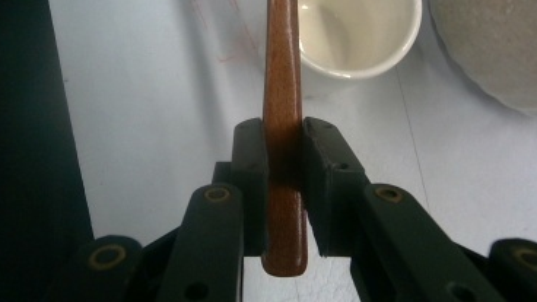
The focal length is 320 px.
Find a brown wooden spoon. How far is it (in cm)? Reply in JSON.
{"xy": [282, 62], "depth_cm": 9.1}
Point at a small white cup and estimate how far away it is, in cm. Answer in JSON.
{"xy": [355, 10], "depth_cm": 17.1}
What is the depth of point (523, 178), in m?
0.204
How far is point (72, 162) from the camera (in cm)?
18.3
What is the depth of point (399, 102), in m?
0.200
